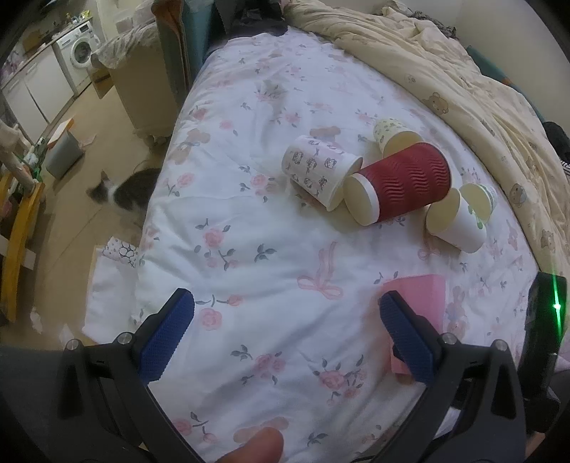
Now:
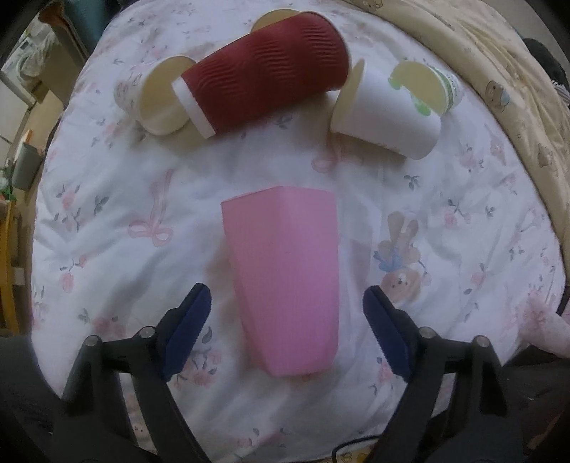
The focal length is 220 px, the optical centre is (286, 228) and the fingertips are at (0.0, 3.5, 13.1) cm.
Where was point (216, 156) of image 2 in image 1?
[365, 239]
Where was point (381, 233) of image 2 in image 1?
[449, 299]
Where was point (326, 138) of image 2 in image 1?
[423, 235]
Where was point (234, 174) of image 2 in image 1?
[377, 254]
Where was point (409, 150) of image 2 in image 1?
[467, 249]
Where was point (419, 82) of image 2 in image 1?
[477, 200]
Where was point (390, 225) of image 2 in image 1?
[453, 294]
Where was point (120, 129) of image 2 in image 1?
[274, 186]
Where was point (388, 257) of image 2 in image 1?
[451, 312]
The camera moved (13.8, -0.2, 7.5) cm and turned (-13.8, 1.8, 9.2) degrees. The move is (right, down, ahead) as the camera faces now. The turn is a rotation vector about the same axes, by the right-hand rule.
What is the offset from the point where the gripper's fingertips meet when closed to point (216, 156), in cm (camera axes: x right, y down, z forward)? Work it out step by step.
Match in image 1: (365, 239)
Lens distortion: too large to triangulate
Estimated depth ≈ 16.5 cm
Right of the camera ≈ -5.7 cm
Down from the camera ≈ -5.8 cm
Offset = (right, down, depth) - fingertips = (-5.7, -5.8, 16.5) - (0.0, 3.5, 13.1) = (-5.7, -9.3, 3.4) cm
If I closed now, would that point be between the fingertips? no
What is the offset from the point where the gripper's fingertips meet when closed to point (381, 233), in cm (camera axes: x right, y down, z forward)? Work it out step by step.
Match in image 1: (449, 299)
Lens distortion: too large to triangulate
Estimated depth ≈ 15.9 cm
Right of the camera ≈ 7.4 cm
Down from the camera ≈ 0.4 cm
Offset = (right, down, depth) - fingertips = (7.4, 0.4, 15.9) - (0.0, 3.5, 13.1) = (7.4, -3.1, 2.8) cm
If I closed now, would that point be between the fingertips? no
